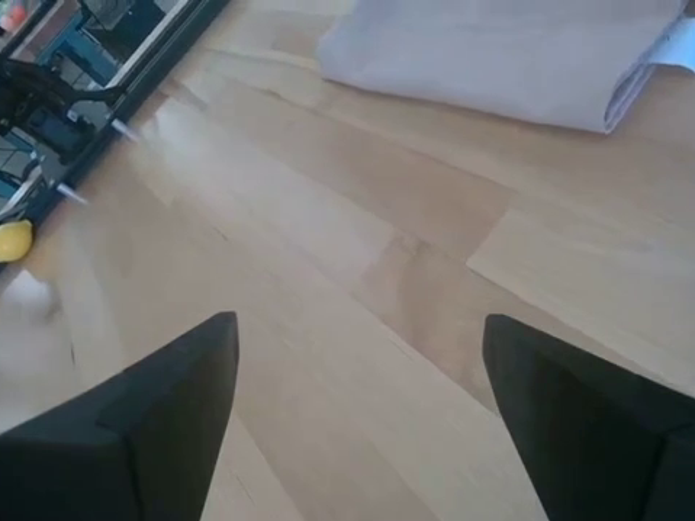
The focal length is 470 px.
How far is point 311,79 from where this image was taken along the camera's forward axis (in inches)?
16.22

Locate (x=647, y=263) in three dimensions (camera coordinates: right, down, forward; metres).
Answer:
(0.121, 0.001, 0.195)

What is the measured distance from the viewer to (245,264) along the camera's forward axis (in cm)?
33.2

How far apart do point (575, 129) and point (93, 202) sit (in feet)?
1.69

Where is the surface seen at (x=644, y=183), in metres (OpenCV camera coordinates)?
(0.130, -0.034, 0.211)

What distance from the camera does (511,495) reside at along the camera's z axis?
17.8 centimetres

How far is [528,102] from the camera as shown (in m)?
0.25

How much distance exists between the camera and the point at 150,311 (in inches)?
14.43

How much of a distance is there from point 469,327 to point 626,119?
0.13 meters

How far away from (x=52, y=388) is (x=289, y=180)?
10.65 inches

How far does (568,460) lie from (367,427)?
151 millimetres

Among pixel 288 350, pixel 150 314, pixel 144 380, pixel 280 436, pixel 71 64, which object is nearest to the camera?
pixel 144 380

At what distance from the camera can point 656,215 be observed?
0.20m

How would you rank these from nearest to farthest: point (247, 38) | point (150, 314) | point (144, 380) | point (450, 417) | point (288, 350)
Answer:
point (144, 380) < point (450, 417) < point (288, 350) < point (150, 314) < point (247, 38)

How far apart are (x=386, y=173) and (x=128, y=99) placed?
0.47 meters

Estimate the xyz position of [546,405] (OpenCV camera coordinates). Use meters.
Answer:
(0.035, 0.026, 0.085)

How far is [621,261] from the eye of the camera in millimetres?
200

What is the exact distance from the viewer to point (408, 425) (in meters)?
0.21

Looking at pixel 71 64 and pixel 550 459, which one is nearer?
pixel 550 459

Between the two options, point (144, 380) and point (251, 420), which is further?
point (251, 420)

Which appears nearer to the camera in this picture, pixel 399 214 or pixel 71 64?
pixel 399 214

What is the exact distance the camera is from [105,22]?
2165 millimetres

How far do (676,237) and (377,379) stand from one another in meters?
0.14
